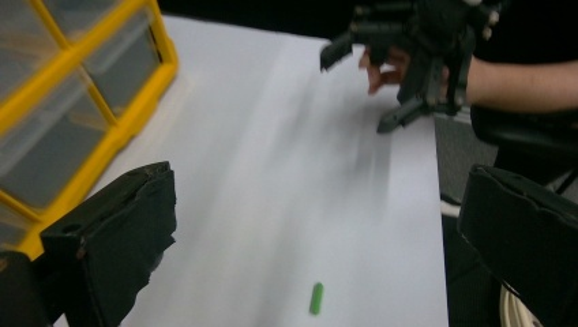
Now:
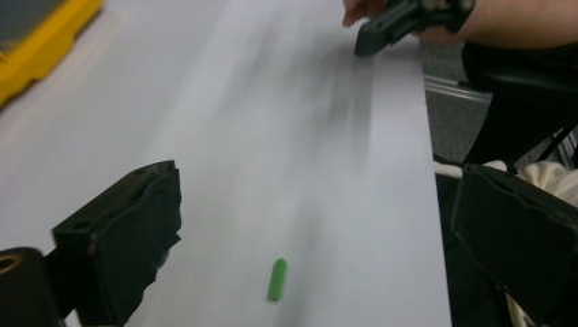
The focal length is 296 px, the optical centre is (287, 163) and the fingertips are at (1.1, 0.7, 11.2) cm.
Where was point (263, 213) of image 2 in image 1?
[305, 246]
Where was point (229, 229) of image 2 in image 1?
[279, 258]
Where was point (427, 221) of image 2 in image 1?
[433, 255]
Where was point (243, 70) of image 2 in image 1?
[286, 125]
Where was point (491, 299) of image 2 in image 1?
[488, 324]
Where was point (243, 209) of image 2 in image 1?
[289, 242]
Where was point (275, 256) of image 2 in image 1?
[314, 280]
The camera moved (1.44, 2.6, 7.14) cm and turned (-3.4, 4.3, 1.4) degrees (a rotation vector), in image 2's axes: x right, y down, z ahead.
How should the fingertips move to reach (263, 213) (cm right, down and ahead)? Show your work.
Match in image 1: (305, 246)
Lens distortion: small
Without the rotation = (305, 246) rotated by (3.4, -4.3, -1.4) degrees = (284, 227)
Parallax in x = 284 - 263 = 21 px
Pixels from centre = 284 - 287 = -3 px
Depth = (focal length × move right - pixels from centre × move ahead) / parallax = (296 × 1.44 - (-3) × 7.14) / 21 = (426.24 - (-21.42)) / 21 = 447.66 / 21 = 21.3 cm
Right of the camera = (x - centre x) × depth / focal length = (263 - 287) × 21.3 / 296 = -1.7 cm
Down from the camera = (y - centre y) × depth / focal length = (213 - 163) × 21.3 / 296 = 3.6 cm
Offset = (right, down, depth) - fingertips = (-1.7, 3.6, 21.3) - (1.1, 0.7, 11.2) = (-2.8, 2.9, 10.1) cm
Is that point where the fingertips would close? no
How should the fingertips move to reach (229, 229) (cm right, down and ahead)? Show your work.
Match in image 1: (279, 258)
Lens distortion: small
Without the rotation = (279, 258) rotated by (3.4, -4.3, -1.4) degrees = (259, 240)
Parallax in x = 259 - 229 = 30 px
Pixels from centre = 259 - 287 = -28 px
Depth = (focal length × move right - pixels from centre × move ahead) / parallax = (296 × 1.44 - (-28) × 7.14) / 30 = (426.24 - (-199.92)) / 30 = 626.16 / 30 = 20.9 cm
Right of the camera = (x - centre x) × depth / focal length = (229 - 287) × 20.9 / 296 = -4.1 cm
Down from the camera = (y - centre y) × depth / focal length = (229 - 163) × 20.9 / 296 = 4.7 cm
Offset = (right, down, depth) - fingertips = (-4.1, 4.7, 20.9) - (1.1, 0.7, 11.2) = (-5.2, 4.0, 9.7) cm
Is that point where the fingertips would close? no
